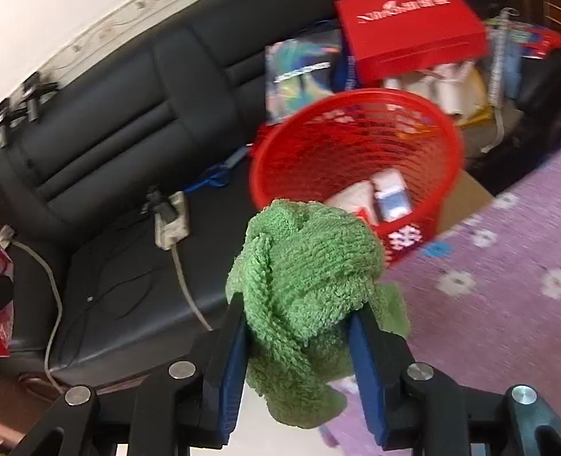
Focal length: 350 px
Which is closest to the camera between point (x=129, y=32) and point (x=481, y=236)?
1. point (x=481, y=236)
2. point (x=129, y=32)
1. point (x=481, y=236)
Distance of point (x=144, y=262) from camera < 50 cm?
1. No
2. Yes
1. No
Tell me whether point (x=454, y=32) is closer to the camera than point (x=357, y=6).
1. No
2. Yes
2. Yes
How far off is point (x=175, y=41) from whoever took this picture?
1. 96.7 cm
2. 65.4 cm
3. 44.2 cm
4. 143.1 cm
1. 96.7 cm
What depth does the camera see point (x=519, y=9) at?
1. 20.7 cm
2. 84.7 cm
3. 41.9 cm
2. 84.7 cm
